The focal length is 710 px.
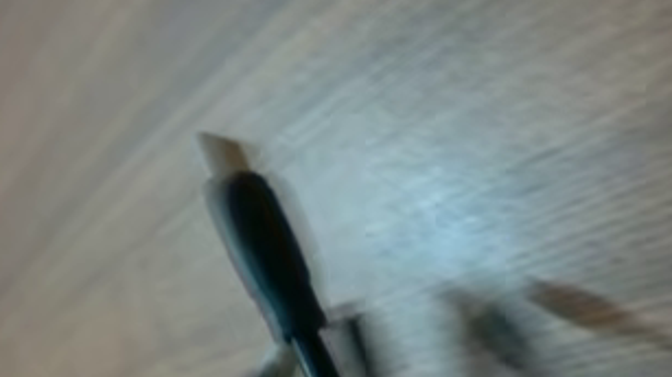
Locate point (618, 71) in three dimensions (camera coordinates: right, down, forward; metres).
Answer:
(0.074, -0.030, 0.183)

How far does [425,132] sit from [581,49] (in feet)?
0.187

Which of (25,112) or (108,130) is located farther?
(25,112)

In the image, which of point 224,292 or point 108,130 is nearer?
point 224,292

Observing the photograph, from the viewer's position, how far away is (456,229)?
0.223 m

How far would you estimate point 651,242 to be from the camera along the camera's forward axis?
0.180 m

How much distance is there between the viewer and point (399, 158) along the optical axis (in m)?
0.237

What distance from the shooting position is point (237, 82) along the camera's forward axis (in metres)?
0.294

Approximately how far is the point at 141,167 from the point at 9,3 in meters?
0.171

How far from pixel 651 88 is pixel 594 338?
2.72 inches

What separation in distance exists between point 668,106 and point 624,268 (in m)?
0.044

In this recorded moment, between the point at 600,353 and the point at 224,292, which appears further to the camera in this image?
the point at 224,292

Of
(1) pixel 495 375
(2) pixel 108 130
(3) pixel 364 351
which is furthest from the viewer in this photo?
(2) pixel 108 130

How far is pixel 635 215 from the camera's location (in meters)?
0.183

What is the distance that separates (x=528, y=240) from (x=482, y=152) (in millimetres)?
30

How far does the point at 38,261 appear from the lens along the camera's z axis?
1.475 ft

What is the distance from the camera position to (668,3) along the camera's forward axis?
17.3 cm

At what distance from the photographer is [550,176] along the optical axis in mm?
199

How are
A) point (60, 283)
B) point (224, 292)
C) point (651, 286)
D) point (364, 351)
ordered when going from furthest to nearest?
point (60, 283)
point (224, 292)
point (364, 351)
point (651, 286)

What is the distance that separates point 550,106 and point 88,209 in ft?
0.922

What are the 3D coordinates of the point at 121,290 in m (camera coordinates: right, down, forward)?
(-0.113, 0.054, 0.378)

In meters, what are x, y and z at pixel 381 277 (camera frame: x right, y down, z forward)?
(0.016, 0.031, 0.247)

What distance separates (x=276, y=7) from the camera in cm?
27.2
